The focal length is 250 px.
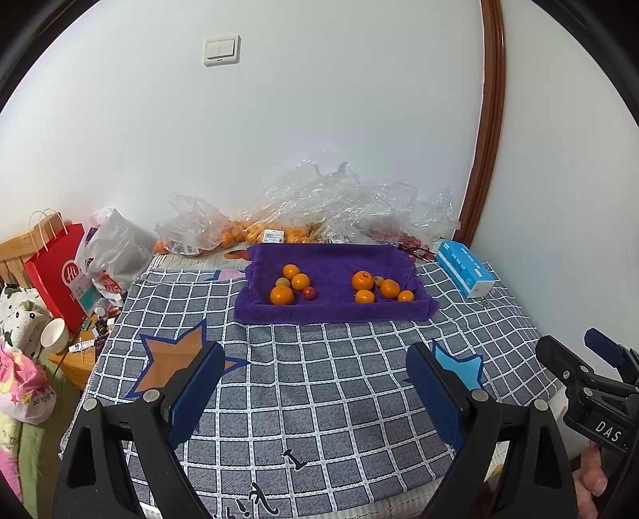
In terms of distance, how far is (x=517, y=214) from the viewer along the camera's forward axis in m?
0.525

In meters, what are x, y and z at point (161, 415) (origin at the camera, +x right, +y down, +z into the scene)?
(-0.051, 0.046, 0.060)

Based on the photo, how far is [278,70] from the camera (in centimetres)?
43.4

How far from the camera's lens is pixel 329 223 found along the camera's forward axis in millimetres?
591

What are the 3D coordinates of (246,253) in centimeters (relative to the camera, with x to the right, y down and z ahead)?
(-16.5, -5.7, 57.8)

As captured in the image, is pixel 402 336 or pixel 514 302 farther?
pixel 514 302

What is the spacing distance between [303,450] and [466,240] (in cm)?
83.3

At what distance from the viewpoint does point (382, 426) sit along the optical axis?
27.1 cm

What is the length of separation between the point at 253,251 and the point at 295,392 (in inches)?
13.24

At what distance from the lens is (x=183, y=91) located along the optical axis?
0.417 metres

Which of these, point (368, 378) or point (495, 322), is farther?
point (495, 322)

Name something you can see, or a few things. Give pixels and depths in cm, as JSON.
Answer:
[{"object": "purple towel", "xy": [334, 280], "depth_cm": 51.6}, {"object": "white wall", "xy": [319, 132], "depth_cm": 55.1}, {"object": "crumpled plastic bags", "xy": [319, 199], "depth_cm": 60.1}]

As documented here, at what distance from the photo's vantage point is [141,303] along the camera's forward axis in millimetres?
399

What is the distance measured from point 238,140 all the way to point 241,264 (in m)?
0.317

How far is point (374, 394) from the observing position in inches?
12.08

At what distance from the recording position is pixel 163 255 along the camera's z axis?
547mm

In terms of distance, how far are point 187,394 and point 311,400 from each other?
25.8 centimetres

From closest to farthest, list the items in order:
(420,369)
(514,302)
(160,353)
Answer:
1. (420,369)
2. (160,353)
3. (514,302)
